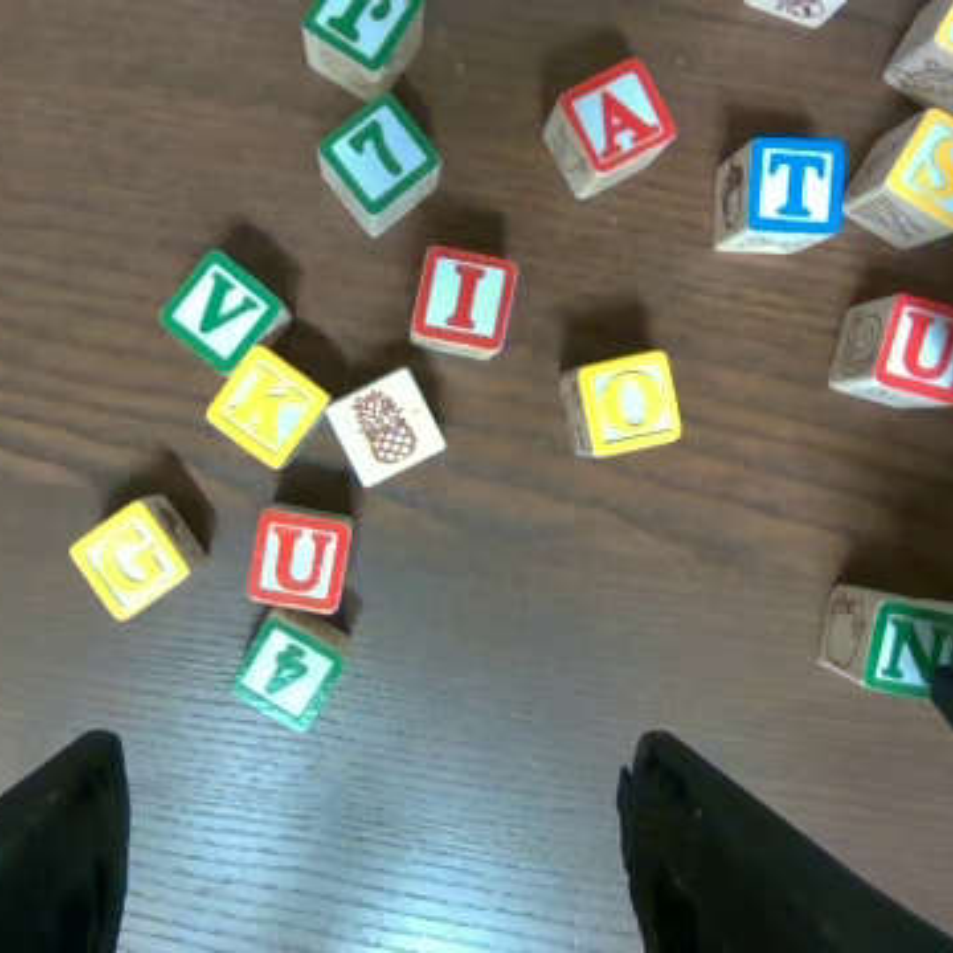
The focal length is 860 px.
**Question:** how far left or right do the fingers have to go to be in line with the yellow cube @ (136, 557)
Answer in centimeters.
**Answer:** My estimate is 7.6 cm left.

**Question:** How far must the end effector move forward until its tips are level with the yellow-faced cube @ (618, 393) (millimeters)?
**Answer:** Roughly 191 mm.

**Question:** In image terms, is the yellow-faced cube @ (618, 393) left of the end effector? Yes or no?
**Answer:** No

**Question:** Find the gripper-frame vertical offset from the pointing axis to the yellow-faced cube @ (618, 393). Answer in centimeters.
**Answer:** For the arm to point straight at the yellow-faced cube @ (618, 393), its up/down shift in the gripper's own frame is 2.6 cm down.

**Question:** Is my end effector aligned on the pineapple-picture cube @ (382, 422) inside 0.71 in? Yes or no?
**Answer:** No

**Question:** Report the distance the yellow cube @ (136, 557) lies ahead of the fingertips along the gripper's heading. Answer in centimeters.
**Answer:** Looks like 17.1 cm.

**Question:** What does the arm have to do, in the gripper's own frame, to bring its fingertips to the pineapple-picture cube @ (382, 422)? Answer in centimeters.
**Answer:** Shift 0.5 cm right, 3.5 cm down and 18.7 cm forward.

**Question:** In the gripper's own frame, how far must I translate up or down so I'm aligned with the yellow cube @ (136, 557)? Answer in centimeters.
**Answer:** The up/down move of the end effector in its own frame that lines it up with the yellow cube @ (136, 557) is 7.6 cm down.

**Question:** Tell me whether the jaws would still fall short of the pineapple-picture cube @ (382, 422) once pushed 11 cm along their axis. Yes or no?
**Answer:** Yes

